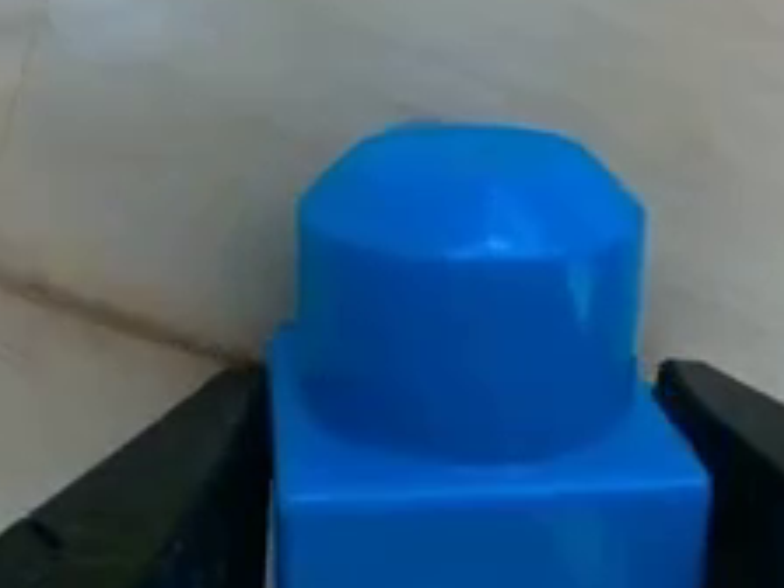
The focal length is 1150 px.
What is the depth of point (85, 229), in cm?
10.1
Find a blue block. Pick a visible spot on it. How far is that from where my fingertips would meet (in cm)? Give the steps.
Where the fingertips would meet: at (492, 431), depth ≈ 10.9 cm
Blue block: at (491, 474), depth ≈ 8.2 cm
Ahead = object depth − fingertip depth = 8.2 − 10.9 = -2.7 cm
Right of the fingertips ≈ -0.3 cm
Down from the fingertips ≈ -0.2 cm
Total distance = √(ahead² + right² + down²) = √((-2.7)² + (-0.3)² + (-0.2)²) = 2.7 cm
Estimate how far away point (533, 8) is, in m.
0.098
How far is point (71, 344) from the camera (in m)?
0.104
